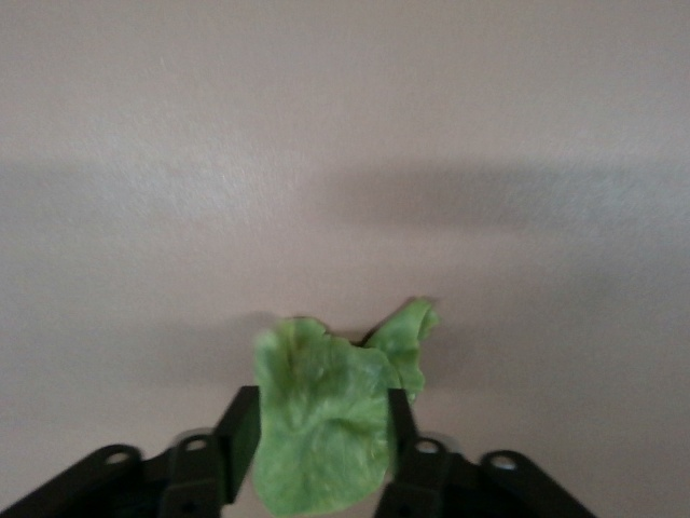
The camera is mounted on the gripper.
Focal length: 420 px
**Question:** How far back from the lens is pixel (620, 39), in centimeters? Tell me briefly.
**Answer:** Roughly 18.7cm from the viewpoint.

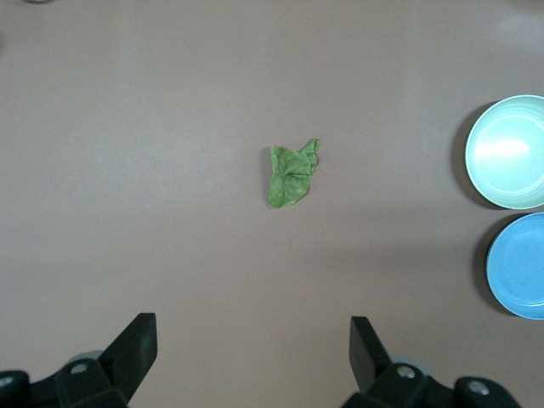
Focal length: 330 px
**Question:** How far back from the lens is pixel (226, 104), in centimeters? Tell me briefly.
**Answer:** Roughly 59.6cm from the viewpoint.

